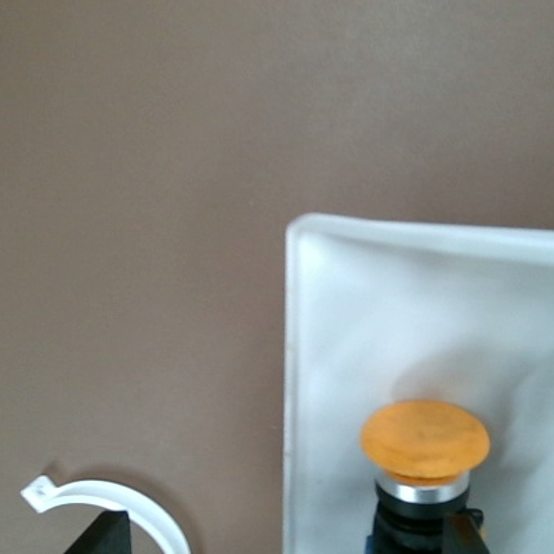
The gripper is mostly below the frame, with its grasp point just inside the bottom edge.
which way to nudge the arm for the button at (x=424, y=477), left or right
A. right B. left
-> A
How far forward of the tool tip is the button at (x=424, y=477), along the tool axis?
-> 8 millimetres
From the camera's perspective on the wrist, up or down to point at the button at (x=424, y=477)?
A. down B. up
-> B
